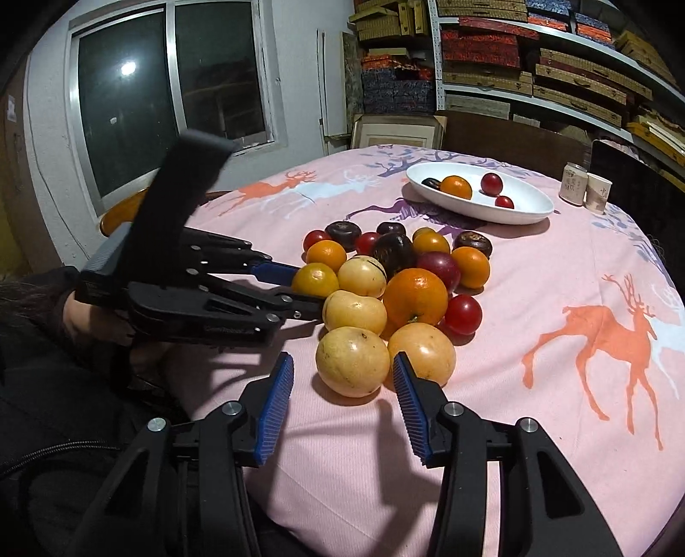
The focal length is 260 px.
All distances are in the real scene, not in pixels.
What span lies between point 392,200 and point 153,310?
36.4 centimetres

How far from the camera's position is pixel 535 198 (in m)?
0.352

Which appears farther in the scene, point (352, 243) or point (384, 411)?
point (352, 243)

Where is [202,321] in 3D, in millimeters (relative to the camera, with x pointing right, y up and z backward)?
(-67, -14, -111)

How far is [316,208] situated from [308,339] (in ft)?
0.815

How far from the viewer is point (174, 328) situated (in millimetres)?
106

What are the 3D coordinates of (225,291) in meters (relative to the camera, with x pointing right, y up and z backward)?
(-0.069, 0.000, -0.142)

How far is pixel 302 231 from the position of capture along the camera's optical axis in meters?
0.325

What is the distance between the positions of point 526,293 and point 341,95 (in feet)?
6.037

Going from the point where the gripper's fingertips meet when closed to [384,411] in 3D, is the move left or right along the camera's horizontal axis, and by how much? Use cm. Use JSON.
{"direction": "right", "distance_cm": 2.1}

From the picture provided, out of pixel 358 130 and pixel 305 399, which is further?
pixel 358 130

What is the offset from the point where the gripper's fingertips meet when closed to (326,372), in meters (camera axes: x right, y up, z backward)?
(-0.010, -0.006, -0.005)

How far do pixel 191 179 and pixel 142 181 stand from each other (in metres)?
1.312

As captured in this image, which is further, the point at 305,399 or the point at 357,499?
the point at 305,399

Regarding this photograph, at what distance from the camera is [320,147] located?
1.556 meters

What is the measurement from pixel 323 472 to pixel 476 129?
63.11 inches

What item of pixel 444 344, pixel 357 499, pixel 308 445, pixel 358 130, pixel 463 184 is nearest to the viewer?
pixel 357 499

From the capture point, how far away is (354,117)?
5.140 feet

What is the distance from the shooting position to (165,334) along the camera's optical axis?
0.104 m

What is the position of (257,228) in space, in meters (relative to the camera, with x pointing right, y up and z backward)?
(-0.118, 0.087, -0.340)

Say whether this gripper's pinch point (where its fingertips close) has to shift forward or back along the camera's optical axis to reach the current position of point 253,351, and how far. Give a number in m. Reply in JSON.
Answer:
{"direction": "forward", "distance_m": 0.044}

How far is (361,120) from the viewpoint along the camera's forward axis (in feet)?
5.013

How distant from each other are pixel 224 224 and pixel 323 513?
0.380 meters

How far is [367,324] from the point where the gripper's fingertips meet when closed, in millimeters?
38

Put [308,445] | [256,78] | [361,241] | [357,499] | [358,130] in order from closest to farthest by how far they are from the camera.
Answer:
[357,499], [308,445], [361,241], [256,78], [358,130]

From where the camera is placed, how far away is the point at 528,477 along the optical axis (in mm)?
40

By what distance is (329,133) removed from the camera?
1545 millimetres
